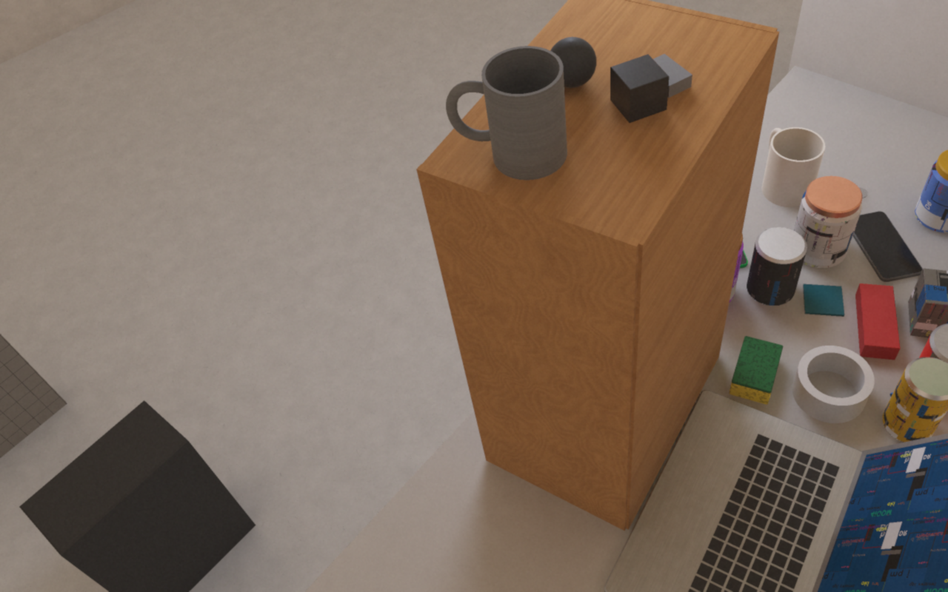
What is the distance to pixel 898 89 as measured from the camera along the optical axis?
155.4cm

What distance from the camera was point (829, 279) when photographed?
4.363 ft

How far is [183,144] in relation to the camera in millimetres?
3181

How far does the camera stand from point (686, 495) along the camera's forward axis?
1121 mm

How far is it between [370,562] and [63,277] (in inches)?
84.08

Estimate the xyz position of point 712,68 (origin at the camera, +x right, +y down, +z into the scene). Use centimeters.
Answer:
(23.0, -21.9, 80.1)

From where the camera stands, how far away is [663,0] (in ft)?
11.099

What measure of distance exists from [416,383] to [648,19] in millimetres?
1630

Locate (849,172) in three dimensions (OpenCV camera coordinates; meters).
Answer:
(0.663, -0.218, 1.468)

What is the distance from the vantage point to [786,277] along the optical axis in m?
1.251

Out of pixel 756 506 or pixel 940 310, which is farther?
pixel 940 310

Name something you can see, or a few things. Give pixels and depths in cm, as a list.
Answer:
- jar (829, 220): 125.9 cm

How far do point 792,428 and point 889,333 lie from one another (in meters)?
0.217

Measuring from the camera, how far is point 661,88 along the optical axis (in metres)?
0.749

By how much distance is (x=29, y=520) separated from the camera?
224.2 cm

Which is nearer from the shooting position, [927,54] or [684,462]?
[684,462]

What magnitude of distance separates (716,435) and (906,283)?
0.423 m

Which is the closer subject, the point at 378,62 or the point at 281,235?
the point at 281,235
